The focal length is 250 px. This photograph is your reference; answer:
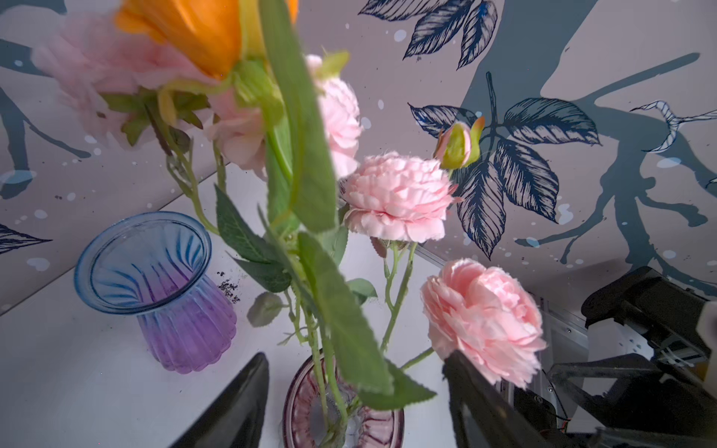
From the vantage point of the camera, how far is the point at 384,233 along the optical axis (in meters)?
0.13

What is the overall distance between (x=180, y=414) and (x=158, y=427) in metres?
0.03

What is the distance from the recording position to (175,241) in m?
0.26

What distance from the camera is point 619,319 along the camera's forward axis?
415 millimetres

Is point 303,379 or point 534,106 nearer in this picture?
point 303,379

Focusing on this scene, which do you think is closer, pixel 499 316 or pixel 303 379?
pixel 499 316

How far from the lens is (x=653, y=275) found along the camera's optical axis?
1.350ft

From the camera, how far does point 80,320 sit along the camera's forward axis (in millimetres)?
368

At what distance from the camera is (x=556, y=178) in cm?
41.6

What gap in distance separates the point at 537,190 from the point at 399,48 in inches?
12.96

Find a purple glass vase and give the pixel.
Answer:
[182, 322]

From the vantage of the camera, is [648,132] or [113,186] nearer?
[648,132]

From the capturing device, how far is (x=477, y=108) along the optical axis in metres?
0.41

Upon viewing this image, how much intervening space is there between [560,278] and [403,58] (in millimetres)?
524

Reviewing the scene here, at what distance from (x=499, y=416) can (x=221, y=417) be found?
0.07 meters

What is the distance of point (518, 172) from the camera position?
0.44 meters

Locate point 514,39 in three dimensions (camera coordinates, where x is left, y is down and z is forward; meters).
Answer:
(-0.211, -0.224, 0.337)

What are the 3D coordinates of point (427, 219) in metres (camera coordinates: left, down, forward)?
(-0.037, 0.001, 0.133)
